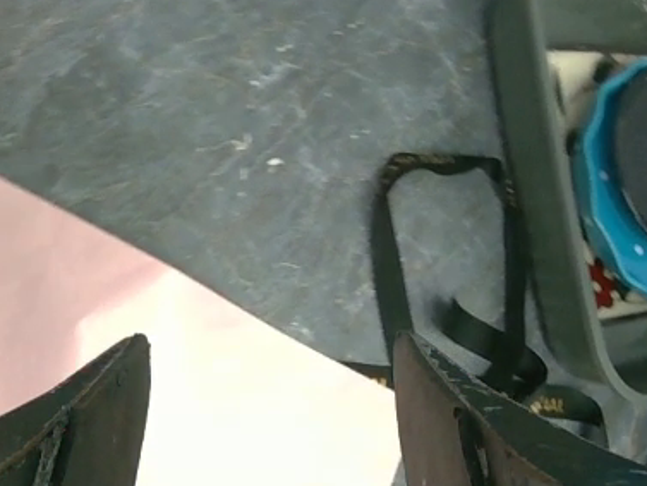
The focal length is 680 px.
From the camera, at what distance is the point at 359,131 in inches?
18.15

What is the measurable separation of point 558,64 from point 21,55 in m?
0.38

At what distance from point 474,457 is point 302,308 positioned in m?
0.34

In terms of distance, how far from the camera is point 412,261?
1.550ft

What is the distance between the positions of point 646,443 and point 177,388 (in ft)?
1.37

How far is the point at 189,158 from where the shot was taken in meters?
0.40

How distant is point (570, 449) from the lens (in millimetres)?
87

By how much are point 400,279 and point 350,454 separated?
121 millimetres

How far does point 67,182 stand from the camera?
35.9cm

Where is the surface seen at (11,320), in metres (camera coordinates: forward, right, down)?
(0.334, -0.161, 0.040)

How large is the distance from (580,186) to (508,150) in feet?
0.19

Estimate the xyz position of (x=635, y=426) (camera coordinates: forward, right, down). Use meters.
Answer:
(0.574, 0.261, 0.154)

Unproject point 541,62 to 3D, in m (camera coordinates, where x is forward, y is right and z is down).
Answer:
(0.469, 0.147, -0.122)

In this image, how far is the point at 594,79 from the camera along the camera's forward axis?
538 mm

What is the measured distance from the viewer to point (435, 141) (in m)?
0.49

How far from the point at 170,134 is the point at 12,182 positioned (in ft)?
0.31

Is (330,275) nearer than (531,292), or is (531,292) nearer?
(330,275)

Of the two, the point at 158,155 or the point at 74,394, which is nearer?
the point at 74,394

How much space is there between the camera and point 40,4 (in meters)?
0.36

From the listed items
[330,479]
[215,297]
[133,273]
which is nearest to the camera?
[133,273]

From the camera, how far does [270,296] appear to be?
414 millimetres

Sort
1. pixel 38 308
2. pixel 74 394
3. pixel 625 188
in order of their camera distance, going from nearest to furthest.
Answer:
1. pixel 74 394
2. pixel 38 308
3. pixel 625 188

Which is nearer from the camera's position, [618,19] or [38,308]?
[38,308]
